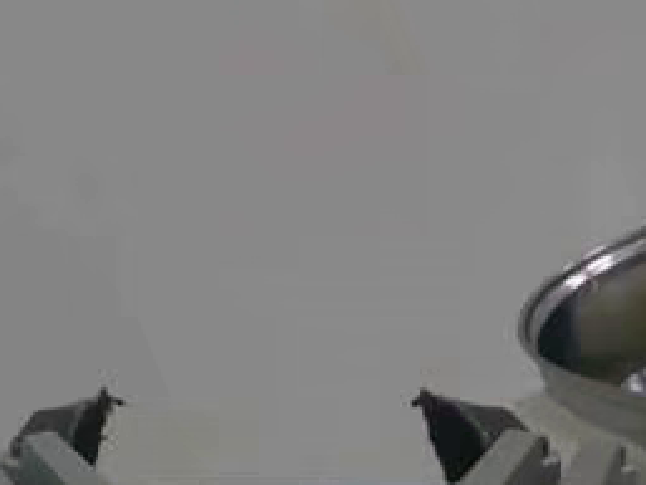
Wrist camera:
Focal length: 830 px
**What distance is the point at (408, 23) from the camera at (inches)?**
26.4 inches

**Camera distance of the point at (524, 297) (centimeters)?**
72.3 centimeters

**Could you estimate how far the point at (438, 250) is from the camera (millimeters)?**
702 millimeters

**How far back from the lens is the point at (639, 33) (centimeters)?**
70.8 centimeters

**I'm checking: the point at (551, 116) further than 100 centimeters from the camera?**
no

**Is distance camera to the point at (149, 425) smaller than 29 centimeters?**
no

